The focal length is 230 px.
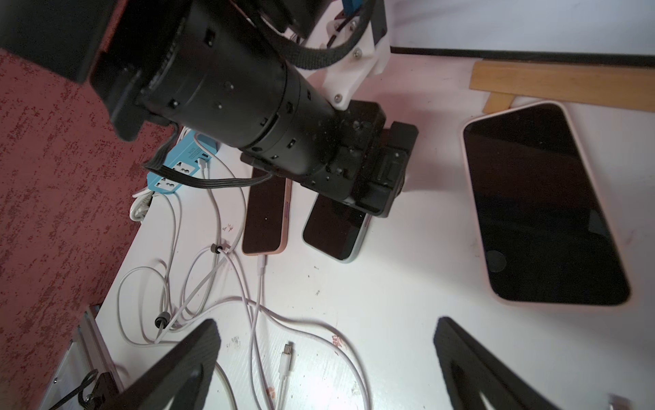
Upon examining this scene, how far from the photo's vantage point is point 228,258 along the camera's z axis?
336 mm

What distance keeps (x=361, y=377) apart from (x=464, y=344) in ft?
0.55

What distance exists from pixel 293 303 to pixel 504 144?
0.841 ft

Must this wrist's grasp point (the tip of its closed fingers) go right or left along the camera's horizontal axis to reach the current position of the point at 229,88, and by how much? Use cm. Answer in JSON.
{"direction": "left", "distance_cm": 4.3}

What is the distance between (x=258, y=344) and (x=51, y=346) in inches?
23.25

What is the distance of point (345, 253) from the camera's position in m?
0.24

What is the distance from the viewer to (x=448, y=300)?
0.19 meters

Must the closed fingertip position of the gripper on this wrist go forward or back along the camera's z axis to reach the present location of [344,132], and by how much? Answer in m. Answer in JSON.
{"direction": "forward", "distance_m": 0.072}

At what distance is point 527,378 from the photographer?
15.6 centimetres

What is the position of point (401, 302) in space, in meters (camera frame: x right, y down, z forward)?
(0.072, 0.086, 0.210)

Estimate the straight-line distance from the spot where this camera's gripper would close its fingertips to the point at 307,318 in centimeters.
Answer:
17.2

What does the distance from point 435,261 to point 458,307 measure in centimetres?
3.8

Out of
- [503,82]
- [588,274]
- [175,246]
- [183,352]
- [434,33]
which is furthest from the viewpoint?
[175,246]

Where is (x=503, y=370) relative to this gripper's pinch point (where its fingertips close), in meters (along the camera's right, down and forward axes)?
(0.052, -0.005, -0.029)

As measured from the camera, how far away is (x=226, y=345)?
0.29m

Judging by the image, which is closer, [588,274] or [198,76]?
[198,76]

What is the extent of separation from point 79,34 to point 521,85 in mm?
244

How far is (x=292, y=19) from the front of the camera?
10.2cm

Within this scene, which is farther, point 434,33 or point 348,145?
point 434,33

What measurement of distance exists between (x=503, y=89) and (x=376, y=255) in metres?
0.17

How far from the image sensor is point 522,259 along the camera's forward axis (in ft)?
0.56

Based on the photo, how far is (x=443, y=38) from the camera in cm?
20.3

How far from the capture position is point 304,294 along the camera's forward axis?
0.863 feet

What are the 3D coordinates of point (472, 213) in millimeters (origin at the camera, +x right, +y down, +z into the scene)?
(132, 10, 203)

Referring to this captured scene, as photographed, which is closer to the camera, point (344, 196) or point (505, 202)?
point (344, 196)

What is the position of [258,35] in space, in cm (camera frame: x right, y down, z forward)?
(-3.1, -7.3, 10.8)

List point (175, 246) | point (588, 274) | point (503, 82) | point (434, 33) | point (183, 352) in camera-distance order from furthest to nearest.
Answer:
1. point (175, 246)
2. point (434, 33)
3. point (503, 82)
4. point (588, 274)
5. point (183, 352)
